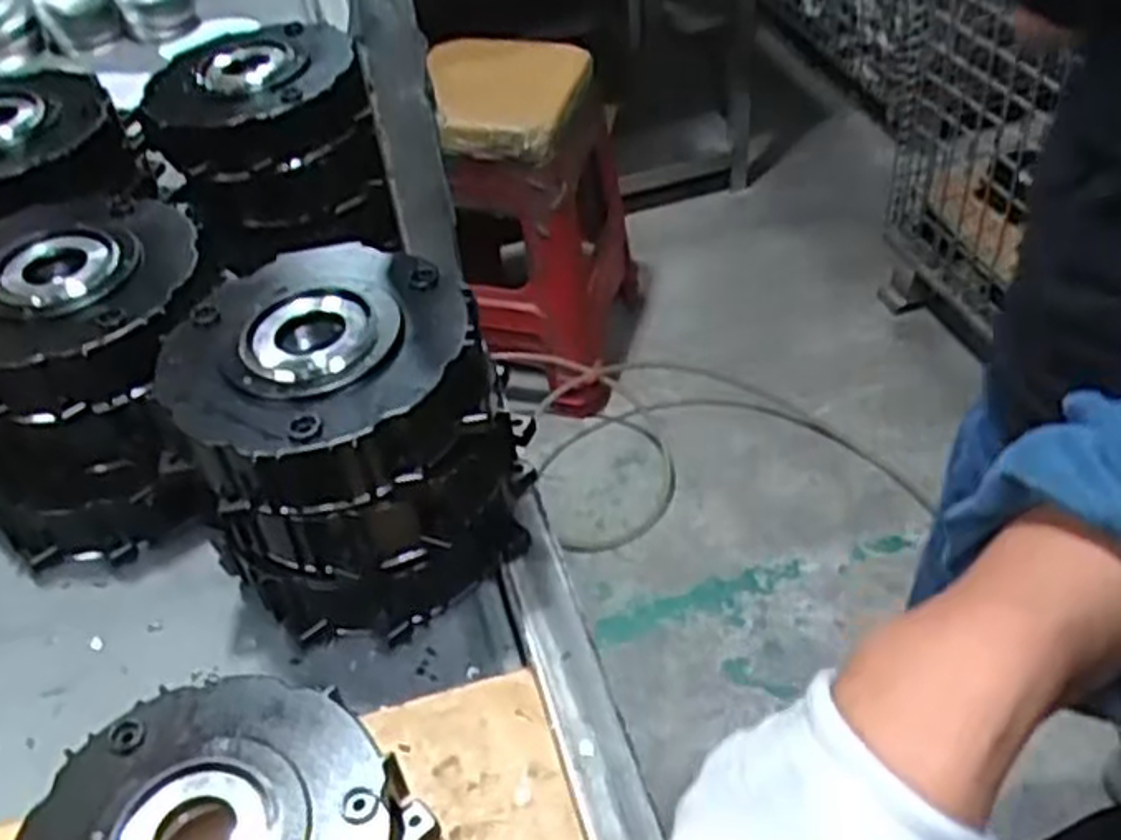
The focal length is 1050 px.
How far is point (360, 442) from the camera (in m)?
0.538
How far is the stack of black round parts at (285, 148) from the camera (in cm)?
85.6
